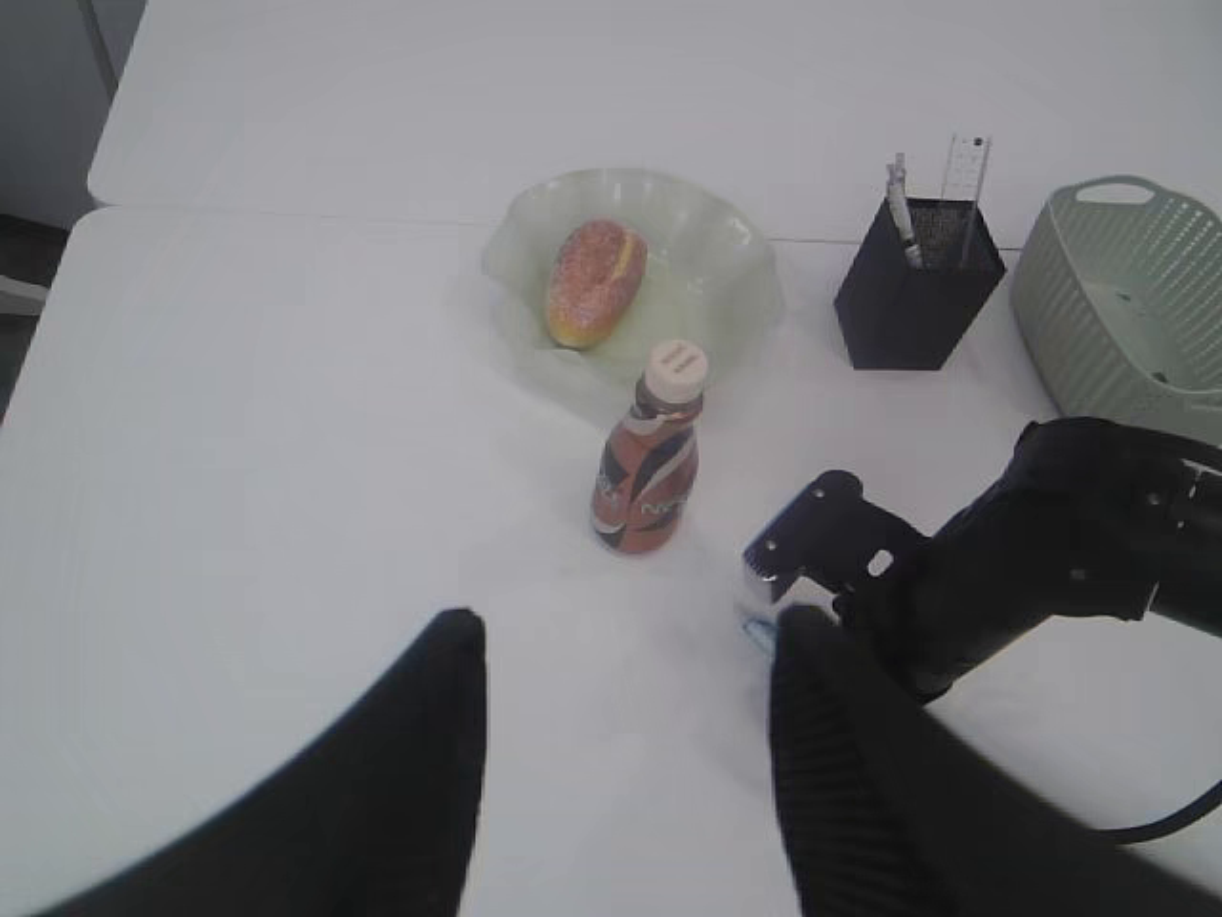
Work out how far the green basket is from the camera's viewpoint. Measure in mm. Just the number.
802

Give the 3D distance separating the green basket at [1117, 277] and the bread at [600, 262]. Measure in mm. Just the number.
458

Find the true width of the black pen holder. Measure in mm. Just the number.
94

